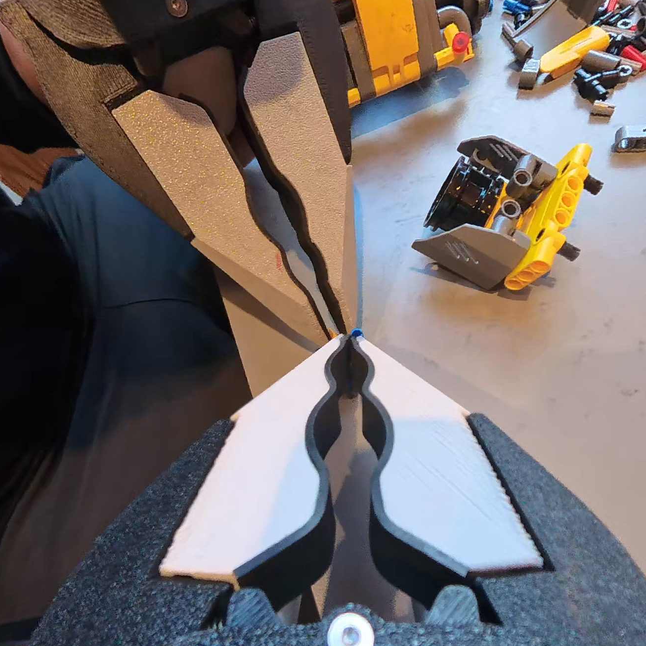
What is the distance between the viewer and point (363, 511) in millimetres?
142

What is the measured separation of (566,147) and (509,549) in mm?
204

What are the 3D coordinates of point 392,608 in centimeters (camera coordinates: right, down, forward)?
(2.4, 10.0, 12.3)

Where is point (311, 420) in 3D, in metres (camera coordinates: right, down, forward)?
(-0.002, 0.024, 0.093)

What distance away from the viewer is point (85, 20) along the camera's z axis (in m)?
0.128

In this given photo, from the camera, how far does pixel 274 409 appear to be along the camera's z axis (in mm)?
98

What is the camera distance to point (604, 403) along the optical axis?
0.454 ft

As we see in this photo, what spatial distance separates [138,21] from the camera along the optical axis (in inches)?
5.16

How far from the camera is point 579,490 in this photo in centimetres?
12.6

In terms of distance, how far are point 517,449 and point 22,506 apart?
0.333 metres

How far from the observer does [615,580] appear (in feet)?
0.175

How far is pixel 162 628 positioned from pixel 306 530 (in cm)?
2.5

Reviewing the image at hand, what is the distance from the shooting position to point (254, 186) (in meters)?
0.248

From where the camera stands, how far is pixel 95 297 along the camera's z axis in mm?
361

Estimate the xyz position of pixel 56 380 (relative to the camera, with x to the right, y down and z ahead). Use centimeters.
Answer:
(-20.2, 4.8, 31.9)
